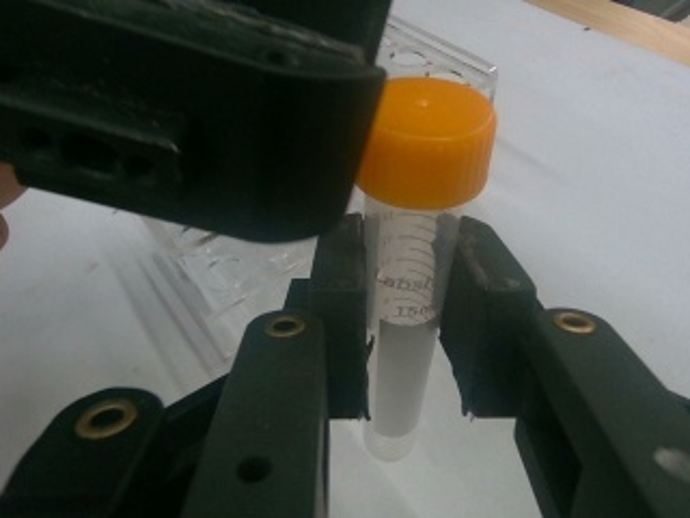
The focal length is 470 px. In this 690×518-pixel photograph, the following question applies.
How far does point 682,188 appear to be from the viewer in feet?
0.80

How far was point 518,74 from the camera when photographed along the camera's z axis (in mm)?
323

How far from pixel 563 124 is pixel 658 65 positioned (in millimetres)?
106

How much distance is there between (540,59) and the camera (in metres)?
0.33

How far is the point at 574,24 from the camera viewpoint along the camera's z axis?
1.195 feet

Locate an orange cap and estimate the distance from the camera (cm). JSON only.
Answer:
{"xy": [432, 145], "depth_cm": 5.2}

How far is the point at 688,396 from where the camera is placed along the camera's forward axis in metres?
0.17

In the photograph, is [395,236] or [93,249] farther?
[93,249]

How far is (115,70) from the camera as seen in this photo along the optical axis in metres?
0.04

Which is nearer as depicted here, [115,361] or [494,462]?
[494,462]

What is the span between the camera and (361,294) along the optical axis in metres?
0.07

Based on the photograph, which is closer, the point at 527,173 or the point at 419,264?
the point at 419,264

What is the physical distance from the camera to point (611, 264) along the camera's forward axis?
0.711 feet

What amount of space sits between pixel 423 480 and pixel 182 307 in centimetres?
12.9

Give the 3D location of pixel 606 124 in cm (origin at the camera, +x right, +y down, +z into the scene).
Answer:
(16.3, -8.4, 28.3)

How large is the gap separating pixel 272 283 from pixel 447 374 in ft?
0.29

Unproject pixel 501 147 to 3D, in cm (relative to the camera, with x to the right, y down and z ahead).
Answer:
(9.3, -6.6, 27.5)

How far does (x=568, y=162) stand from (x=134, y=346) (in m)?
0.24
